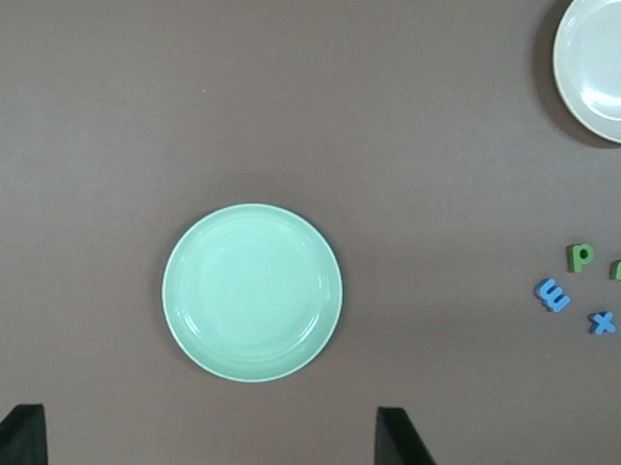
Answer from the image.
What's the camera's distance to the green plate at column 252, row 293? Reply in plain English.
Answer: 64.5 cm or so.
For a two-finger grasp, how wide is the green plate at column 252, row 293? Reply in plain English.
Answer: My estimate is 20.0 cm.
